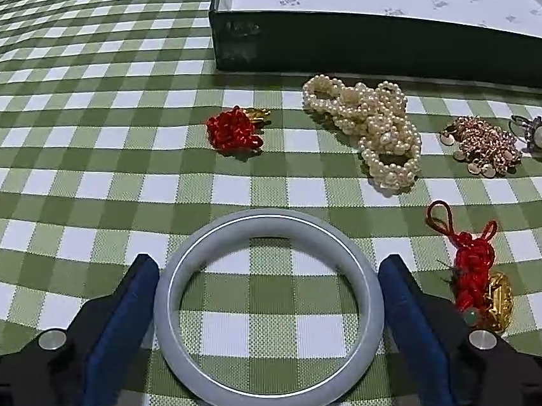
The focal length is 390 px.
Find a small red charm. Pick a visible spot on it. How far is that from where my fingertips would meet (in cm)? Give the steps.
Where the fingertips would meet: at (269, 266), depth ≈ 13.1 cm
Small red charm: at (229, 130), depth ≈ 15.8 cm
Ahead = object depth - fingertip depth = 15.8 - 13.1 = 2.7 cm
Right of the fingertips ≈ -1.6 cm
Down from the fingertips ≈ -4.8 cm
Total distance = sqrt(ahead^2 + right^2 + down^2) = sqrt(2.7^2 + (-1.6)^2 + (-4.8)^2) = 5.7 cm
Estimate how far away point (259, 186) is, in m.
0.149
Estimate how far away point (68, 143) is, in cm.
16.4
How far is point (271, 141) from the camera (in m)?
0.166
